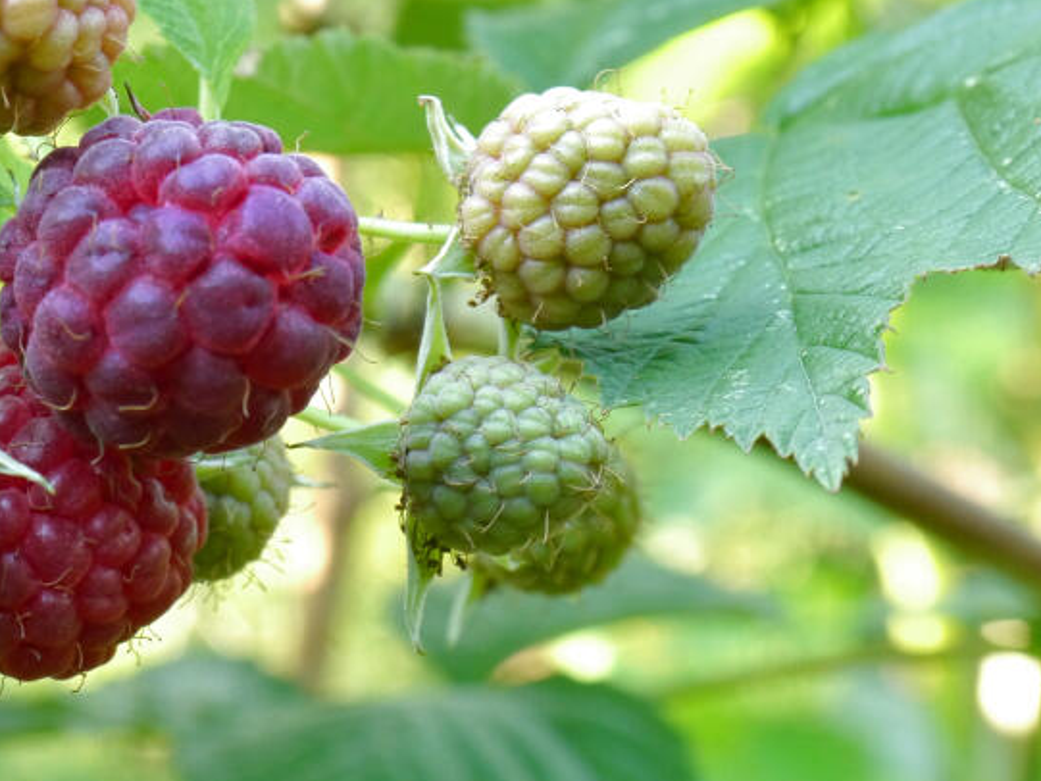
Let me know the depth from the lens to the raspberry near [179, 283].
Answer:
143 millimeters
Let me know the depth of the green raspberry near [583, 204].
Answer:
146 millimeters
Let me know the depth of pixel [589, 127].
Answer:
147 millimeters
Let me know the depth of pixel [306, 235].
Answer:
143 millimeters
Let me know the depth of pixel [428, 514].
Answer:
150 millimeters
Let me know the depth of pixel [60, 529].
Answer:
149 millimeters
